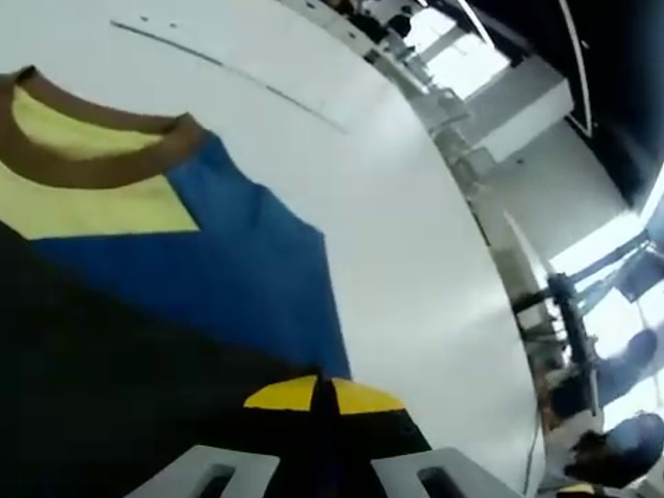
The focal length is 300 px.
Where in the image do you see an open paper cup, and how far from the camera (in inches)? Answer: not in the image
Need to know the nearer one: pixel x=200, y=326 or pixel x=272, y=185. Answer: pixel x=200, y=326
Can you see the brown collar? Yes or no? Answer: yes
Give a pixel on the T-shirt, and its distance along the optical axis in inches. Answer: x=145, y=305, 4 inches
